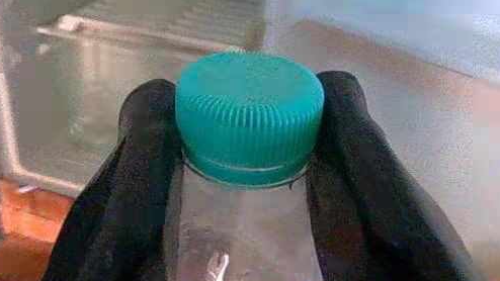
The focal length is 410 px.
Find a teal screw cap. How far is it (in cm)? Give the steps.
Pixel: (250, 120)
Opposite edges: (175, 120), (320, 120)
Size in the image = 320 - 175 = 145 px
True size ≈ 2.7 cm
Distance from the camera = focal length · true size / size in the image = 410 · 2.7 / 145 = 7.6 cm
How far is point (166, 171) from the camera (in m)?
0.07
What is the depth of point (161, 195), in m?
0.06
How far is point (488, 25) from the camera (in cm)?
24.8
